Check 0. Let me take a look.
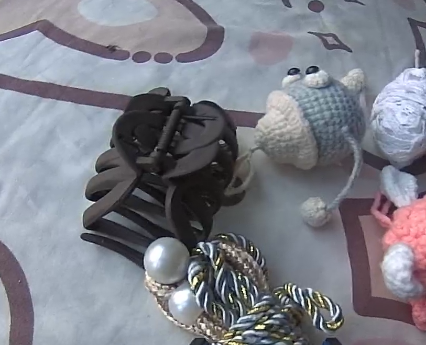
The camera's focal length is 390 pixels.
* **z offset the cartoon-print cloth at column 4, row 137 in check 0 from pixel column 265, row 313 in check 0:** 0.071 m
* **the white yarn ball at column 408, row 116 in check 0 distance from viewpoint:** 0.208 m
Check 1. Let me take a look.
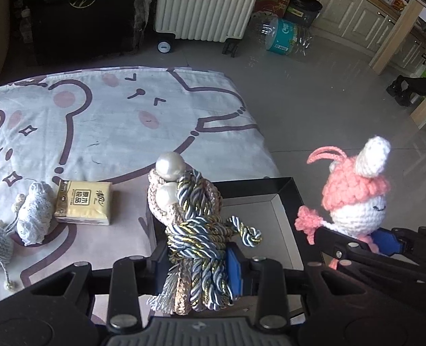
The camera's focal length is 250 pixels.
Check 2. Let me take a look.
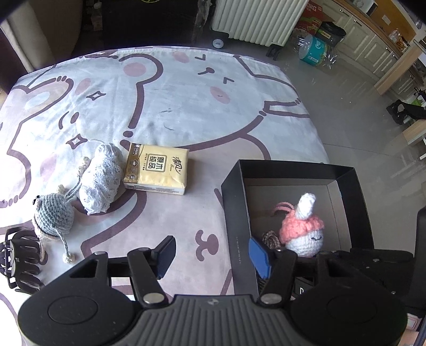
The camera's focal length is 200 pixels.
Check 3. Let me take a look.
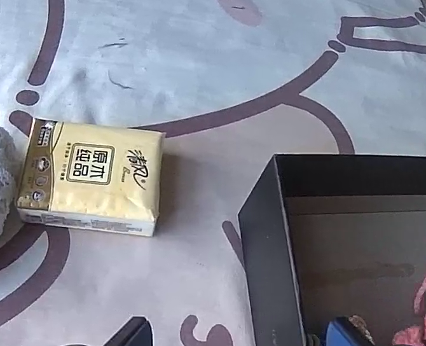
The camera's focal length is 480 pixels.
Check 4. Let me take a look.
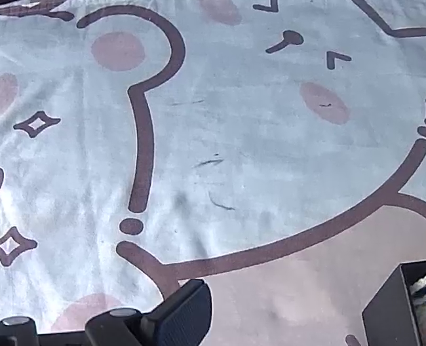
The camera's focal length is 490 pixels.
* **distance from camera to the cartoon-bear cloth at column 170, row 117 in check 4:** 0.358 m
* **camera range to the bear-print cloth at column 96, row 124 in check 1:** 0.392 m
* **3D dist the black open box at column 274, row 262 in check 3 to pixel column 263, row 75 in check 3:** 0.157 m
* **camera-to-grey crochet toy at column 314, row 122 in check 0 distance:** 0.190 m
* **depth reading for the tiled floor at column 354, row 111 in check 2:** 0.783 m
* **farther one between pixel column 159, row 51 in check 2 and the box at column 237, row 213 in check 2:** Pixel column 159, row 51 in check 2
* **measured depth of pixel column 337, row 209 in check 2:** 0.280 m
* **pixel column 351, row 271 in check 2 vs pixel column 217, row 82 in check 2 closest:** Pixel column 351, row 271 in check 2
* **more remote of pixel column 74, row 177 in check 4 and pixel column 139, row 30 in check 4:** Pixel column 139, row 30 in check 4
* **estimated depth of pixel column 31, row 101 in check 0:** 0.220 m
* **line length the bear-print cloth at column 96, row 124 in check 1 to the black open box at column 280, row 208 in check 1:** 0.328 m
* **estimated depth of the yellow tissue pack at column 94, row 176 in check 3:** 0.237 m
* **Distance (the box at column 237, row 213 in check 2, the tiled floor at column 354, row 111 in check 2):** 1.031 m
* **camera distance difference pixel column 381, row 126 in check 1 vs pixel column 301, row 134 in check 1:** 0.251 m
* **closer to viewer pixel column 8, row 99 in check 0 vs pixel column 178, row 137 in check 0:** Pixel column 178, row 137 in check 0
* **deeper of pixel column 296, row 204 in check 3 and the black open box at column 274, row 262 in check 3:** Pixel column 296, row 204 in check 3
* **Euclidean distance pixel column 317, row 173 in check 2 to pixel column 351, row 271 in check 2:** 0.213 m
